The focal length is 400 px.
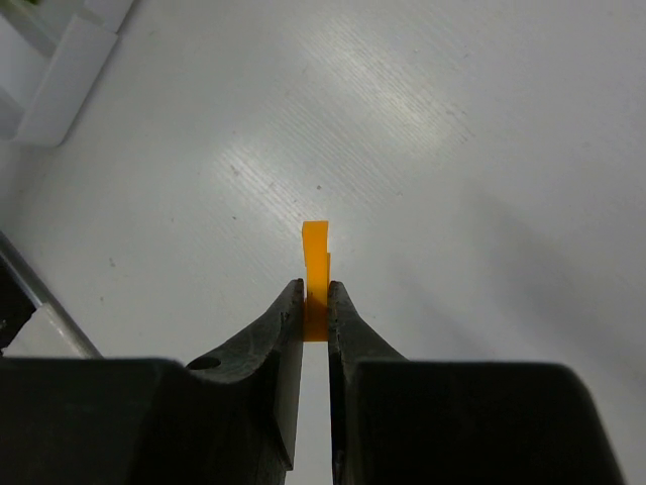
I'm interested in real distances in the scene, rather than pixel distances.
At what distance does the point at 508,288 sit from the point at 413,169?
0.108 m

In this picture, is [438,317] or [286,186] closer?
[438,317]

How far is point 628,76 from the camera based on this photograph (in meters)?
0.244

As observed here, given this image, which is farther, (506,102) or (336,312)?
(506,102)

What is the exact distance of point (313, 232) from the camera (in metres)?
0.146

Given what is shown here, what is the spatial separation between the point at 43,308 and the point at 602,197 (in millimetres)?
509

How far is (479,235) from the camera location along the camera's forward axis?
0.918 feet

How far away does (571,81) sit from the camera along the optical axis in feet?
0.832

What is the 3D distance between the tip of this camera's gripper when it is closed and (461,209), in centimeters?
17.0

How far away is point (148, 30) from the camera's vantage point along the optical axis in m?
0.343

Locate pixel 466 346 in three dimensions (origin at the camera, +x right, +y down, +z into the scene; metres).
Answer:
(0.100, 0.077, 0.290)

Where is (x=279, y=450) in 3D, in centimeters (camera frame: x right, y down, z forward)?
(-0.9, 3.5, 6.6)

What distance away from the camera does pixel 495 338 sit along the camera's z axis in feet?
0.931

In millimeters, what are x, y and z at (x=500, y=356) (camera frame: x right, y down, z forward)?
(122, 83, 284)

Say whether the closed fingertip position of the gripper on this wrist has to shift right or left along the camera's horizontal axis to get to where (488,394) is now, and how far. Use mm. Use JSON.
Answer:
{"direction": "right", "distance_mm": 18}

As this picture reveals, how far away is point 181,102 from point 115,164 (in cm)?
9.1

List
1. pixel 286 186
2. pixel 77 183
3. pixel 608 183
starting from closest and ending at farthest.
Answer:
pixel 608 183 → pixel 286 186 → pixel 77 183

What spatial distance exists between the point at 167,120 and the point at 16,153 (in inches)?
7.48

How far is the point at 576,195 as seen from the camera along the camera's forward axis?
260 mm

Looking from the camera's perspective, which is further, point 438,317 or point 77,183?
point 77,183

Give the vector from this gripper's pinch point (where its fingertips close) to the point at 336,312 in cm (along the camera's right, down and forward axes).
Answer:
(0.7, 0.1, -4.0)

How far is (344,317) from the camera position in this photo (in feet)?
0.343

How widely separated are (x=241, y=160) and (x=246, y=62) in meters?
0.078

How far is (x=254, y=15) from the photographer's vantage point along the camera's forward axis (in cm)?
31.3

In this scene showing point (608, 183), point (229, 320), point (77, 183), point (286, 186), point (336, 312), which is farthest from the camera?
point (77, 183)

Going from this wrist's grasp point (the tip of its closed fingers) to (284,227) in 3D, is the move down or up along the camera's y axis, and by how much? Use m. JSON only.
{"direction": "up", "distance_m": 0.029}

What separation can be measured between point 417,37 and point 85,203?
33.6 centimetres
